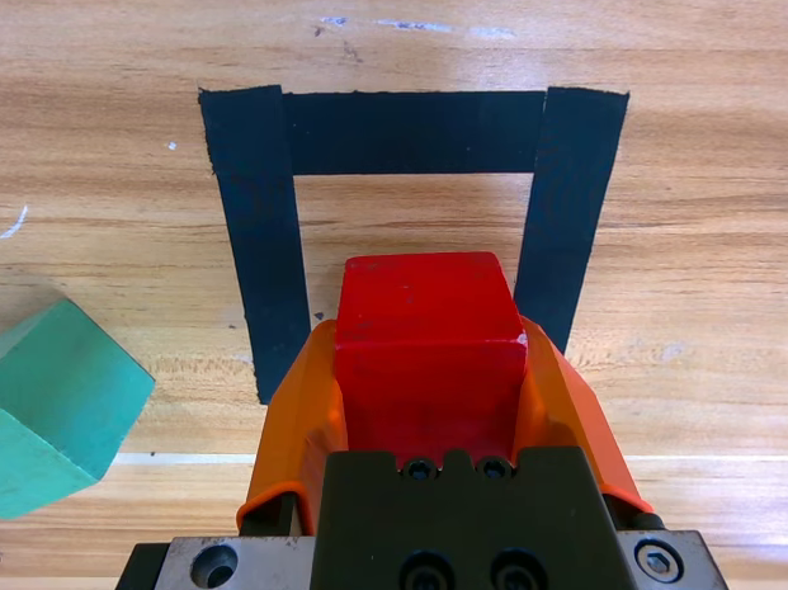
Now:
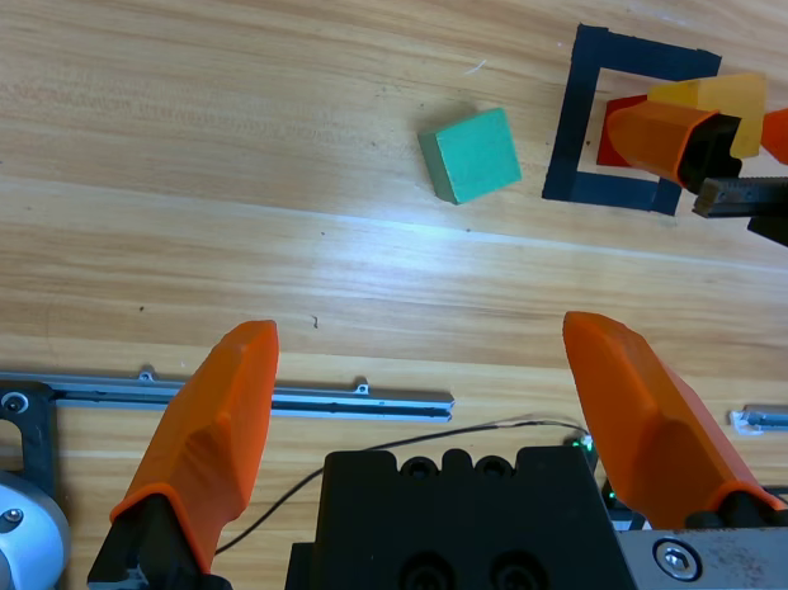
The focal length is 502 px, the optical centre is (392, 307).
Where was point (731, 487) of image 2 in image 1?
on the gripper
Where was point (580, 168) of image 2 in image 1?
hidden
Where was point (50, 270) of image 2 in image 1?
out of view
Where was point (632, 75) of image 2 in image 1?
[380, 177]
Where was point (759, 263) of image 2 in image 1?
[759, 453]
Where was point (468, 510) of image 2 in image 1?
on the gripper
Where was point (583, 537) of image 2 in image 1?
on the gripper
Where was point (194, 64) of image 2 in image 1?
out of view
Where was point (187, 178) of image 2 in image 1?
out of view
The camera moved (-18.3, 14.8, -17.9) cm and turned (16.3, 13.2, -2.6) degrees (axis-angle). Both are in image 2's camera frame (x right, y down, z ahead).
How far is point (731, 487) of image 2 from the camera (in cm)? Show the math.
Same point in image 1: it moves with the camera, so can't triangulate
Depth by eye ≈ 8.1 cm
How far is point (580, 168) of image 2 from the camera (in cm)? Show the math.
Same point in image 1: hidden, so can't triangulate
Depth by eye ≈ 32.2 cm
